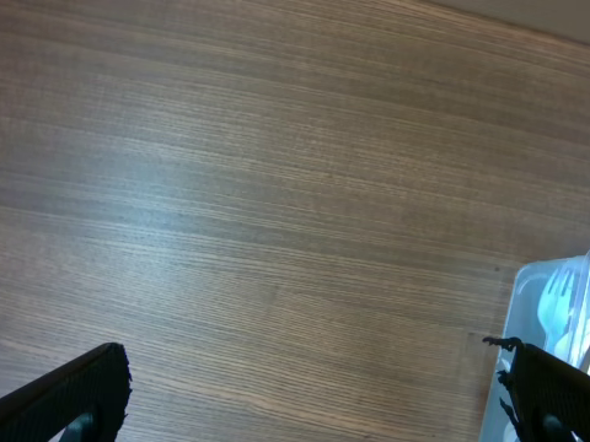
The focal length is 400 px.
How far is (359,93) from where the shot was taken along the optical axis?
0.348 meters

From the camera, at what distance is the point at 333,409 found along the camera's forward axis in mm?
318

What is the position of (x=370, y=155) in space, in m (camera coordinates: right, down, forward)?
(0.066, -0.057, 0.342)

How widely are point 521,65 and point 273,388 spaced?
0.358 meters

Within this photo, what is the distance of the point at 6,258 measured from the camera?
0.334 m

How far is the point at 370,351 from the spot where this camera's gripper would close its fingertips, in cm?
24.6

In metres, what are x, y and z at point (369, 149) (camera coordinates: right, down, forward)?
(0.065, -0.062, 0.342)

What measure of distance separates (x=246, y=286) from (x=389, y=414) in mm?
155

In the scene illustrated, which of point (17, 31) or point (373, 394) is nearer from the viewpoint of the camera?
point (373, 394)

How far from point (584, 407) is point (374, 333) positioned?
0.266 m

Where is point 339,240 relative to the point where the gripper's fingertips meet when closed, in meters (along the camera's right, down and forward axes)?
(0.032, -0.018, 0.239)

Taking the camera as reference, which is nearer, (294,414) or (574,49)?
(294,414)

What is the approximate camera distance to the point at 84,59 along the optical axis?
353 mm

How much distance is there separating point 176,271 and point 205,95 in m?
0.152

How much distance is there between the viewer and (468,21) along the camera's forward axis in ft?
1.162

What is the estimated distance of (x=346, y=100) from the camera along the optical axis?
1.140 ft

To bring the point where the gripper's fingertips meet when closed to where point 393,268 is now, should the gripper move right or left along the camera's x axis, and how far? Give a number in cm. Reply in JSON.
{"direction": "right", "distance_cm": 7.8}

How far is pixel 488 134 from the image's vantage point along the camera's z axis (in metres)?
0.343

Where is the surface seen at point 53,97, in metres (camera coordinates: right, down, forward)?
(-0.203, -0.104, 0.349)

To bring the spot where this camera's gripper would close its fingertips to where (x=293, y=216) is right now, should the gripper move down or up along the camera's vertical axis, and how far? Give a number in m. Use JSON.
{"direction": "up", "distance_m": 0.038}

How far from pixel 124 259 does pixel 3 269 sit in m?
0.096

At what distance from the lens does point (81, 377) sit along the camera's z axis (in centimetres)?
8.1

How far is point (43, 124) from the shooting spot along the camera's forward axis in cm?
34.7

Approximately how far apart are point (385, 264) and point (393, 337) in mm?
60

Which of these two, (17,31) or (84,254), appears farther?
(17,31)
